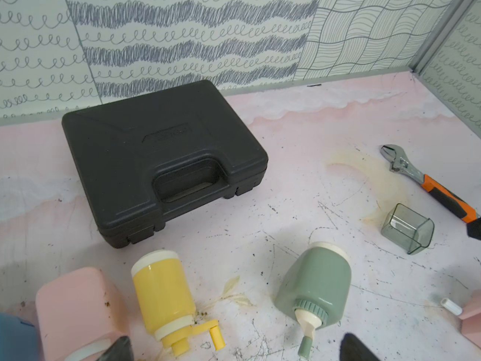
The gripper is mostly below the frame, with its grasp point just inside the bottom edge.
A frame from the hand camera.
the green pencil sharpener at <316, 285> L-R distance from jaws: Right 0.077 meters.
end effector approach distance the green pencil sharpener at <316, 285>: 0.121 meters.
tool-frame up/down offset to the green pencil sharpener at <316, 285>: Down 0.083 meters.
